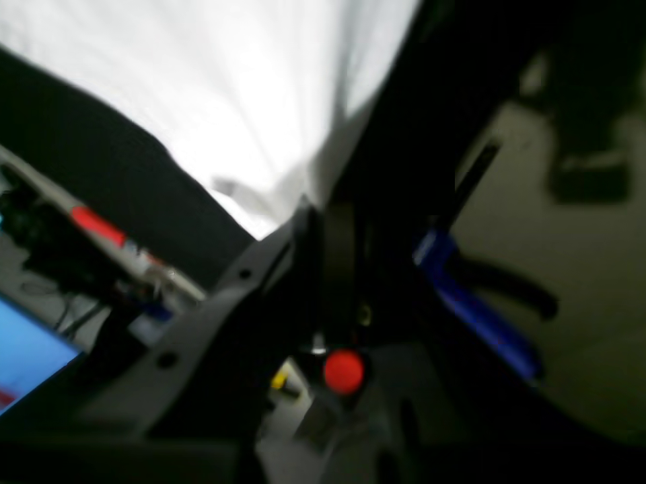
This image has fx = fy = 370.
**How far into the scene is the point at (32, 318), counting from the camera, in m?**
0.830 m

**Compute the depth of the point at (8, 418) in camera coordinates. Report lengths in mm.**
881 mm

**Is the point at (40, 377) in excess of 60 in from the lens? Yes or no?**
No

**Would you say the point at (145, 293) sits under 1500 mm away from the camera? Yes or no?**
Yes

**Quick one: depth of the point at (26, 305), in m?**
0.822 m

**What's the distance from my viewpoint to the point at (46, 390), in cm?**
91.8 cm

